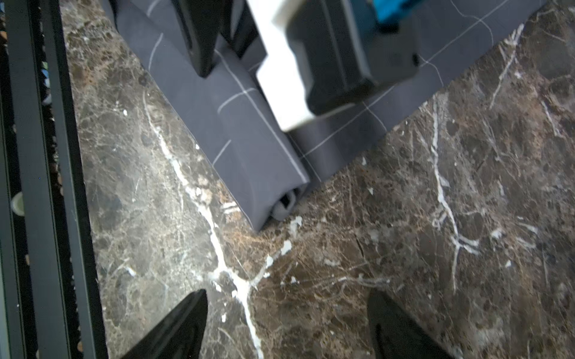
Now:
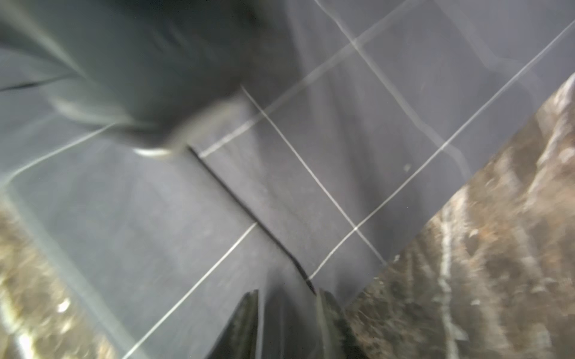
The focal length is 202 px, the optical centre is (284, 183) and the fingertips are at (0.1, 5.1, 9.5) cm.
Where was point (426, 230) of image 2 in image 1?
[422, 117]
